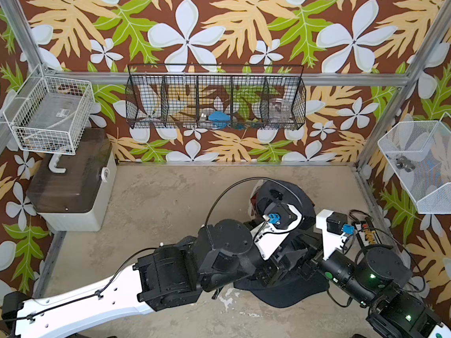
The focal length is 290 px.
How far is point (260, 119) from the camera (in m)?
0.98
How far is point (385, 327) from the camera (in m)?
0.48
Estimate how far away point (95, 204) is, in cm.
93.8
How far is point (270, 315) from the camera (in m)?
0.85
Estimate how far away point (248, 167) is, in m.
1.23
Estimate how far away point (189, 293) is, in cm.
40.8
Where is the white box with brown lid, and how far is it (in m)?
(68, 192), 0.936 m
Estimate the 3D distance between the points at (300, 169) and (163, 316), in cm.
78.5
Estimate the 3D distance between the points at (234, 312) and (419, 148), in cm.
77.3
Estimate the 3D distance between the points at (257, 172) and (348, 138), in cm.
38.8
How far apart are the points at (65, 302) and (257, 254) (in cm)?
29.2
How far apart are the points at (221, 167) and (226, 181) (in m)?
0.08
